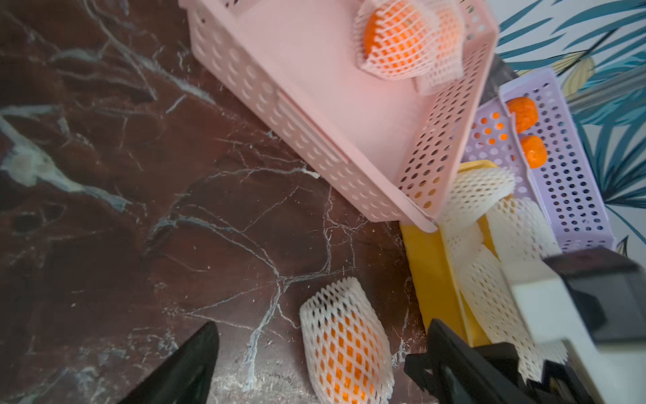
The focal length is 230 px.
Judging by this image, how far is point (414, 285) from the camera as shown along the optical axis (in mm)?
281

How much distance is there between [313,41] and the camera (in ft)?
0.864

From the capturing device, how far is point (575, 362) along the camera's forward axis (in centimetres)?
10.2

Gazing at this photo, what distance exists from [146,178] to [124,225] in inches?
1.38

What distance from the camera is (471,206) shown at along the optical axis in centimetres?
24.9

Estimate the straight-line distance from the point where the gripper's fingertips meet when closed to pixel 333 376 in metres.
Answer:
0.107

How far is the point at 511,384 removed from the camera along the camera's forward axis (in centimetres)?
6.2

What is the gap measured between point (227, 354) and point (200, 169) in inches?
5.56

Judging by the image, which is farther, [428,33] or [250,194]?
[428,33]

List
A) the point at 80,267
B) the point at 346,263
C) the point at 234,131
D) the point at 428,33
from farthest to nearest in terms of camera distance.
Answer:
the point at 428,33
the point at 346,263
the point at 234,131
the point at 80,267

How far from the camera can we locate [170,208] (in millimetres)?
175

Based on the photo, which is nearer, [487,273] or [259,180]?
[259,180]

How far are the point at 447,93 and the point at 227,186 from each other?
12.42 inches

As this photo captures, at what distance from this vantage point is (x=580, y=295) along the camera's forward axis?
0.098 meters

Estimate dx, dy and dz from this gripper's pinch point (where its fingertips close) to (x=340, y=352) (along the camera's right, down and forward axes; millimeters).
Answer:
(15, 60, 82)

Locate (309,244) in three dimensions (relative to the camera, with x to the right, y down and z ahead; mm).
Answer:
(-13, 40, 224)

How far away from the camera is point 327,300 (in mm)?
198

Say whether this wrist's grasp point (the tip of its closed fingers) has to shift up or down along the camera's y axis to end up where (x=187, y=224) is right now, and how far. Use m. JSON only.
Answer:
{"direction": "up", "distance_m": 0.033}

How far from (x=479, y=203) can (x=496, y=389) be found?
0.232m

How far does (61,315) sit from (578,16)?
0.860 meters

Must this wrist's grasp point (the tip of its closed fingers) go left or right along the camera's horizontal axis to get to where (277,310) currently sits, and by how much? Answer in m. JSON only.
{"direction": "left", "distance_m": 0.040}

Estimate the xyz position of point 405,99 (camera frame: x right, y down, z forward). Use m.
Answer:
(0.121, -0.137, 0.326)

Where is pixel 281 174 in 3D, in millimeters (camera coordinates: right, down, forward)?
(-40, -25, 222)

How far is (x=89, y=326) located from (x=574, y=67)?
3.137 feet

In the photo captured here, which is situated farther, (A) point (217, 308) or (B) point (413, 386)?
(B) point (413, 386)

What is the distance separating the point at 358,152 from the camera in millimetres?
165

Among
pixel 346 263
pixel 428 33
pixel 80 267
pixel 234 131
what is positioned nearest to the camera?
pixel 80 267
